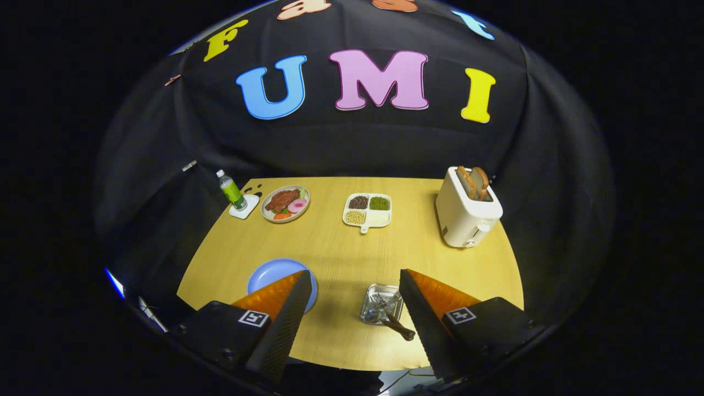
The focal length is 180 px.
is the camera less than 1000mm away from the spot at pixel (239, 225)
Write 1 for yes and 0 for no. 1
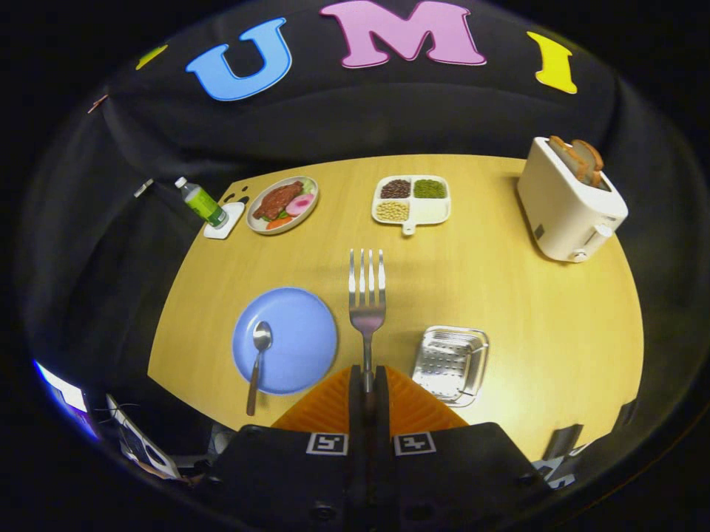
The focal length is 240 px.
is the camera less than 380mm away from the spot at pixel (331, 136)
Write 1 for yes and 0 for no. 0
